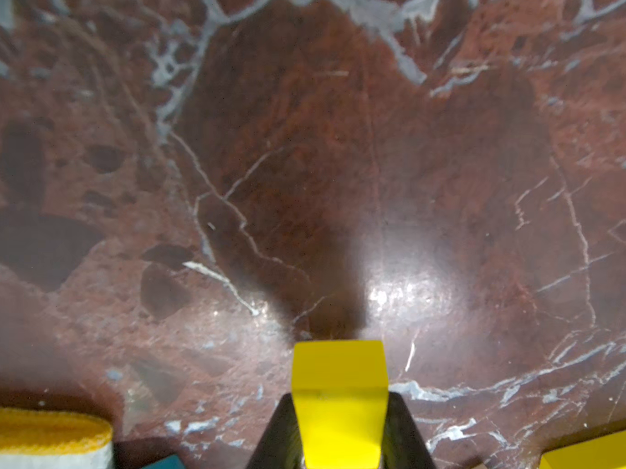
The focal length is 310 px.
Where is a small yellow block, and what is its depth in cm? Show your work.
Position in the image: (340, 370)
Edge pixels: (294, 405), (387, 405)
Size in the image = 387 - 294 = 93 px
Real size ~ 2.5 cm
Depth = focal length * real size / size in the image = 310 * 2.5 / 93 = 8.3 cm
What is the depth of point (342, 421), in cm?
8.4
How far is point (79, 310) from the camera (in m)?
0.091
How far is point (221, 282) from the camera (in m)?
0.094
